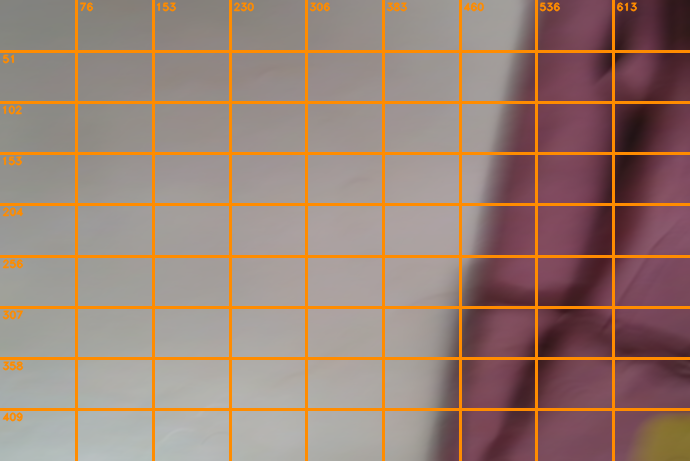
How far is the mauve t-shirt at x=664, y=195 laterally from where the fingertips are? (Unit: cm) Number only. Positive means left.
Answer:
-12.3
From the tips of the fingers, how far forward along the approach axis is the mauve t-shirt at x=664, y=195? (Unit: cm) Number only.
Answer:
13.5
